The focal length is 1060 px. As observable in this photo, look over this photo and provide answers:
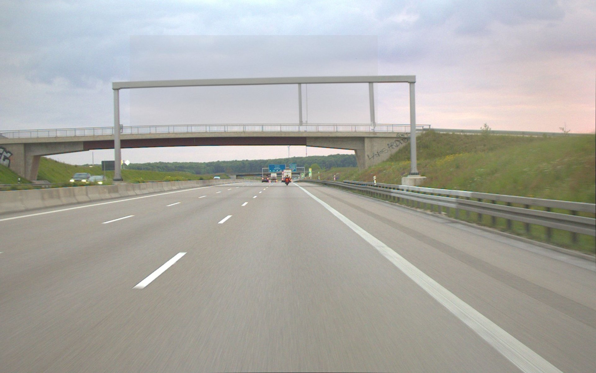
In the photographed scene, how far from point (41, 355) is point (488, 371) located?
12.0 feet

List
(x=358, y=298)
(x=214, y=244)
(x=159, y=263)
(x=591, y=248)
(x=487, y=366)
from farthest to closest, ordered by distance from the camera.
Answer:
(x=214, y=244), (x=591, y=248), (x=159, y=263), (x=358, y=298), (x=487, y=366)

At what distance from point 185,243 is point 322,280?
7.84 m

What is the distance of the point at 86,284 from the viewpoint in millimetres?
14568

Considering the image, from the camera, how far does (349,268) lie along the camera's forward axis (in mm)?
16978

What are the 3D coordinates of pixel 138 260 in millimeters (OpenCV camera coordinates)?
(-2758, 1344, 18664)

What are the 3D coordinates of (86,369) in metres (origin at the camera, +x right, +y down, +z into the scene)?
(-1.63, 1.44, 8.27)

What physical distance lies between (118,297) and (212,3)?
201 ft

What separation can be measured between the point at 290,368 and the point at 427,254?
469 inches

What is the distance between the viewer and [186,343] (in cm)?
963

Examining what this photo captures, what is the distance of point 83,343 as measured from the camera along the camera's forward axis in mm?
9515

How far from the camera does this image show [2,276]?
15.8m

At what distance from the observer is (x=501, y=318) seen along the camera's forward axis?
11293mm

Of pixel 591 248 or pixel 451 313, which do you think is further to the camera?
pixel 591 248

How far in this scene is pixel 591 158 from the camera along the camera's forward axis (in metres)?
39.6

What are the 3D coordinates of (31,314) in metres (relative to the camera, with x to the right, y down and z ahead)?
(-2.86, 1.41, 11.50)

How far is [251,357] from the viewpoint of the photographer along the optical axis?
883cm

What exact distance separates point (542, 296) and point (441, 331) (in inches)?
131

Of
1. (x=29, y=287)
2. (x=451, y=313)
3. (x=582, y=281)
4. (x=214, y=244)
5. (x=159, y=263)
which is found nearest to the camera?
(x=451, y=313)

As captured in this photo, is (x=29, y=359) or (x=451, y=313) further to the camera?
(x=451, y=313)

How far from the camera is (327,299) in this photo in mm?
12836

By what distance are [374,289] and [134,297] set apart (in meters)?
3.17
